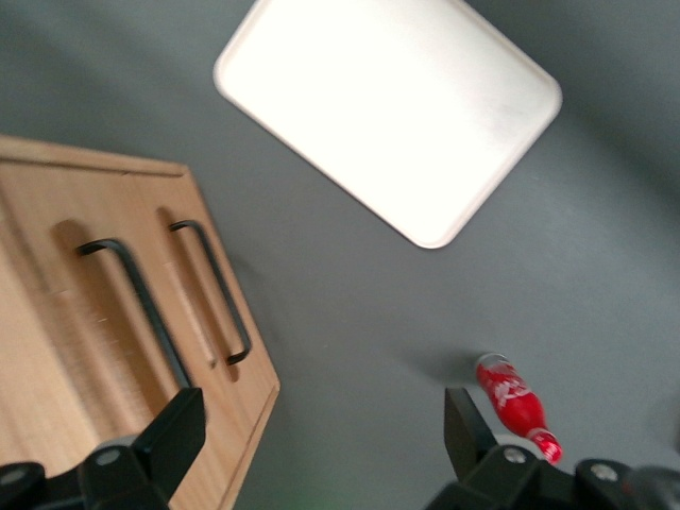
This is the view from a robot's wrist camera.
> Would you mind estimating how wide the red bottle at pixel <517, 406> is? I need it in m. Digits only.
0.050
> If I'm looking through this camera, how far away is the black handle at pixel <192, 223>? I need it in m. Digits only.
0.455
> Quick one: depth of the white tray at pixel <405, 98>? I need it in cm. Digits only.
53.3
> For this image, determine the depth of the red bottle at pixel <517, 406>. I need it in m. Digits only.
0.469
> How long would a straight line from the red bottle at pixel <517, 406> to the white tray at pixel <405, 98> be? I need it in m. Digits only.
0.403
